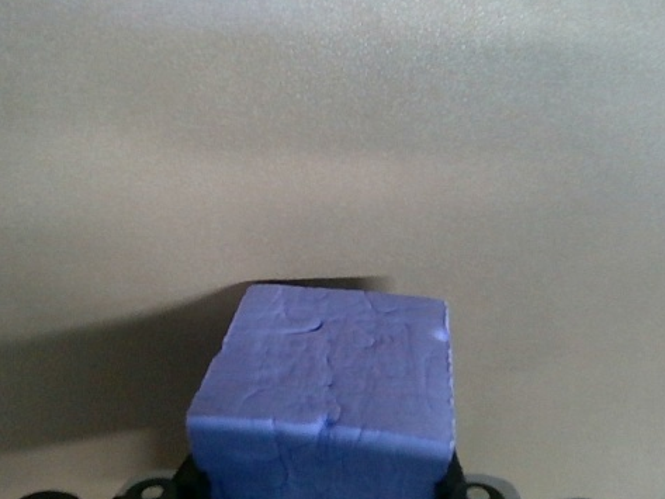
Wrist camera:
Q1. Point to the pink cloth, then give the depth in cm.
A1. I don't see any pink cloth in this image.

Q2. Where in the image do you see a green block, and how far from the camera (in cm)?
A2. I don't see the green block anywhere in the frame.

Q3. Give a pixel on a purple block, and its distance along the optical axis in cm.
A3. (324,392), 12.9 cm

